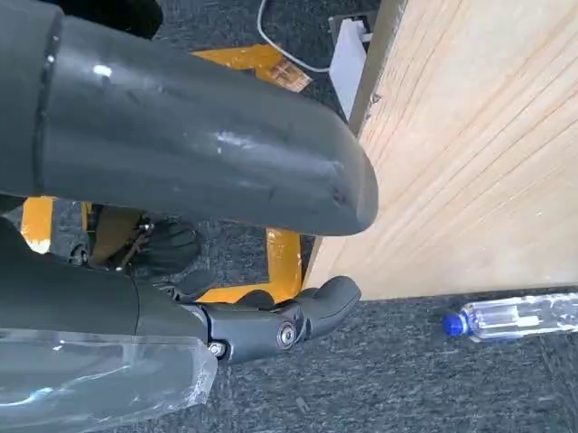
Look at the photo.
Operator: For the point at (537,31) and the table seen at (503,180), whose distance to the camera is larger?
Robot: the table seen at (503,180)
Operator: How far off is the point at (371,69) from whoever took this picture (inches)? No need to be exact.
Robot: 5in
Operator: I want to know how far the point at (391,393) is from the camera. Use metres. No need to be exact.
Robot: 0.63m
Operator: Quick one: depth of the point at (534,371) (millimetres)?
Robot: 644mm
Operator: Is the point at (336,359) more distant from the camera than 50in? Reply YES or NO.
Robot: NO
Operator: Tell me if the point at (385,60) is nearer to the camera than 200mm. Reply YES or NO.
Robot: YES
